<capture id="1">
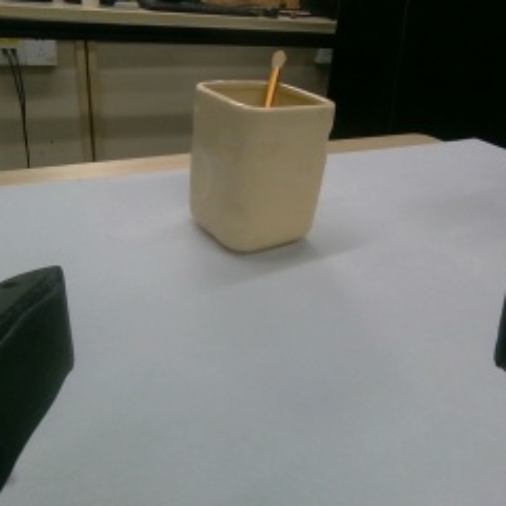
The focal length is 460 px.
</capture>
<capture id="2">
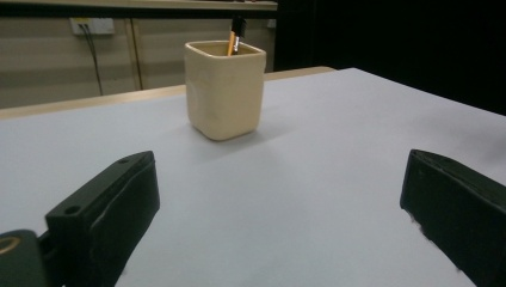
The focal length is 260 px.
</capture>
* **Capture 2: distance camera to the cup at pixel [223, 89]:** 29.5 cm
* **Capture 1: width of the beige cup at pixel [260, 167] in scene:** 9.6 cm
